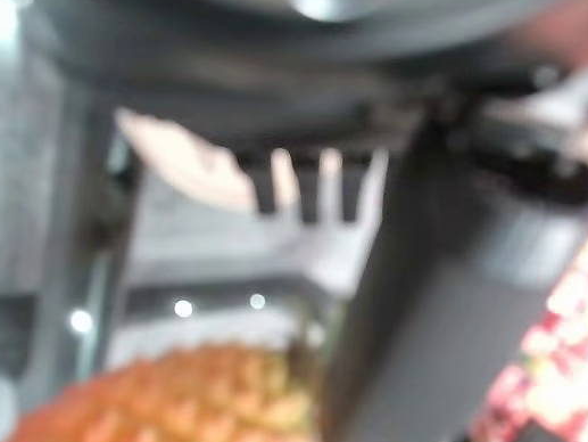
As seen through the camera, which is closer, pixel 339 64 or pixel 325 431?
pixel 339 64

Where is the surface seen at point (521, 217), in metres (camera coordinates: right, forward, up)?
(0.038, 0.054, 0.001)

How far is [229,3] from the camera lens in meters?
0.04

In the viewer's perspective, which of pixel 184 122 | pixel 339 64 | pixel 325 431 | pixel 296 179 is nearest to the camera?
pixel 339 64

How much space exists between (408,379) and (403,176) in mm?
60

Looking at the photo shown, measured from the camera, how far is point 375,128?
0.07m

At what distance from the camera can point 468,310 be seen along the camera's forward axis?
0.07m

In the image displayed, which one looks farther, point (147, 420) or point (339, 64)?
point (147, 420)

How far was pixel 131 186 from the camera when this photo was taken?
0.790 feet

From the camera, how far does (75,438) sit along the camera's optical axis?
5.28 inches

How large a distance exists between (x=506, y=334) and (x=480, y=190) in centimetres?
4.2

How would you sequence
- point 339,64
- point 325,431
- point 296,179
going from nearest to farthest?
point 339,64, point 325,431, point 296,179

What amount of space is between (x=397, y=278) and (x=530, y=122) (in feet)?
0.12

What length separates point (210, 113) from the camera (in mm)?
67

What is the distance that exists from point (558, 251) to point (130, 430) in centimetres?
15.1

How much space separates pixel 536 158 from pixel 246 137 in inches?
2.23

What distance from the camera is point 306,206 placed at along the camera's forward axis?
19.2 cm

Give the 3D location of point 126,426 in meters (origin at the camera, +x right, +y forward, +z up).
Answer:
(-0.063, 0.132, -0.078)

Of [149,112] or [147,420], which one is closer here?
[149,112]

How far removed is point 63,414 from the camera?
5.62 inches

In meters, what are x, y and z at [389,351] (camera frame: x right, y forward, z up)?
(0.025, 0.084, -0.034)

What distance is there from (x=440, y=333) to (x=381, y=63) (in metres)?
0.06

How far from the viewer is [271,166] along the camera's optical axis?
0.15 m
